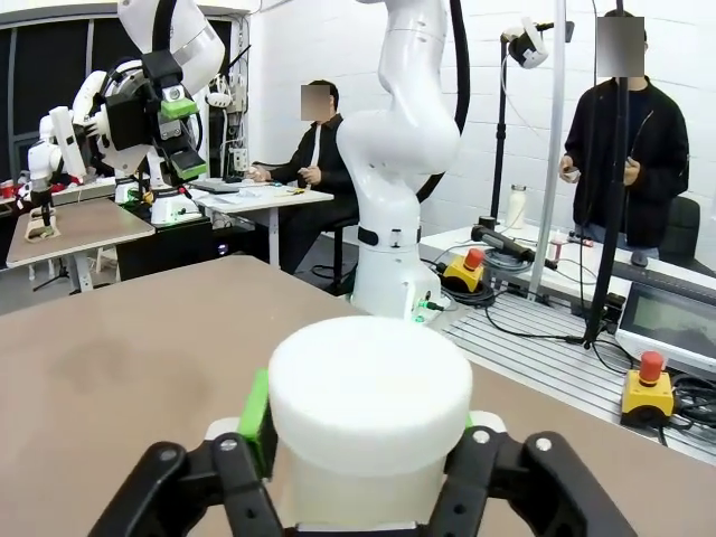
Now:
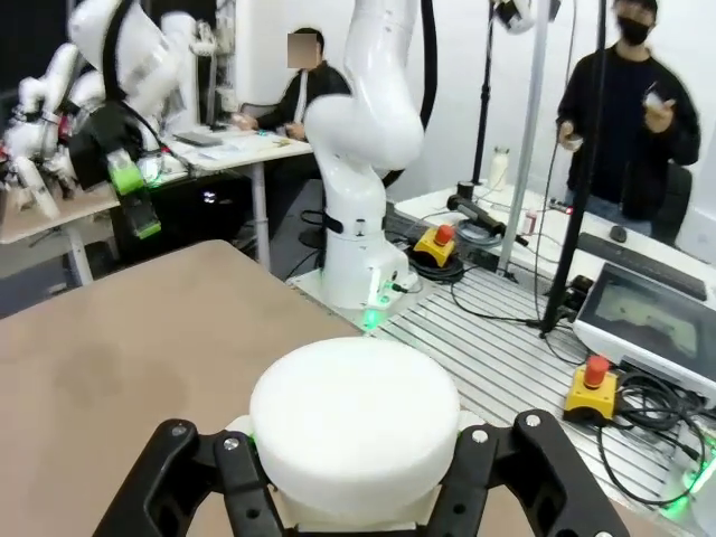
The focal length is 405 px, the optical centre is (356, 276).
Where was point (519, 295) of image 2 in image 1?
[554, 317]
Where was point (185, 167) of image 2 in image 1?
[201, 208]
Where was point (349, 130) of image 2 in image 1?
[385, 134]
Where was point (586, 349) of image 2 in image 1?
[629, 359]
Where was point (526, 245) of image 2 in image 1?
[555, 269]
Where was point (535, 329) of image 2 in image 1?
[575, 345]
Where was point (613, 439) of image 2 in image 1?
[675, 439]
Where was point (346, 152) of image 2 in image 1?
[381, 160]
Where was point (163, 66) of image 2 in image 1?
[206, 54]
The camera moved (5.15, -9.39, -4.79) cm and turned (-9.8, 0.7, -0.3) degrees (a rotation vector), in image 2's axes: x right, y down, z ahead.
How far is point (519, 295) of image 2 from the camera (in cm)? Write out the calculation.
In image 1: (554, 317)
Lens distortion: too large to triangulate
Estimated depth ≈ 86.7 cm
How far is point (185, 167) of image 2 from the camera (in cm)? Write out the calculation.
In image 1: (201, 208)
Lens distortion: too large to triangulate
Estimated depth ≈ 155.0 cm
